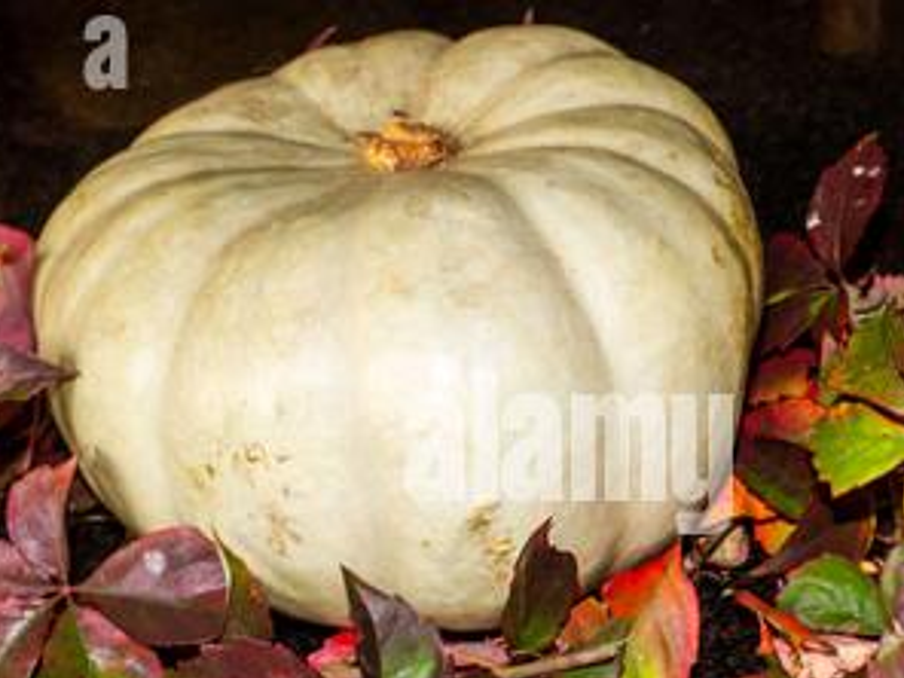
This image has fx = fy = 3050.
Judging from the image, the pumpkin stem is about 1.4 inches long.
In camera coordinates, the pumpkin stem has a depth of 44.3 inches.
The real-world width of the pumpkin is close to 10.0 inches.
